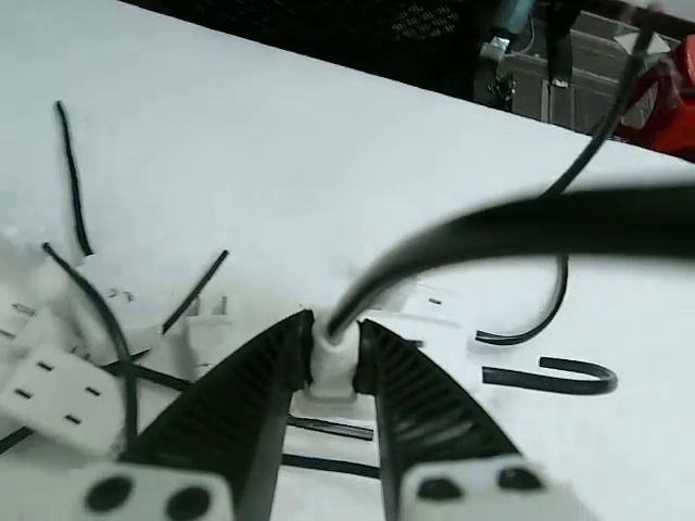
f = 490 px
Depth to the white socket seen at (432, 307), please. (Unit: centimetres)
24 cm.

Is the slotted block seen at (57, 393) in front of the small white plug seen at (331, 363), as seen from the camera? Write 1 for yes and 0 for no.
0

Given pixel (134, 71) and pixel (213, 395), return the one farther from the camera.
Pixel (134, 71).

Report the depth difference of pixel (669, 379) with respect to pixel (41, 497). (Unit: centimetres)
7 cm.

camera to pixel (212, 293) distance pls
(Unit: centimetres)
25 cm.

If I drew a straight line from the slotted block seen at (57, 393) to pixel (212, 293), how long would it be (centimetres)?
8 cm.

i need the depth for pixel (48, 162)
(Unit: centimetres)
28 cm.

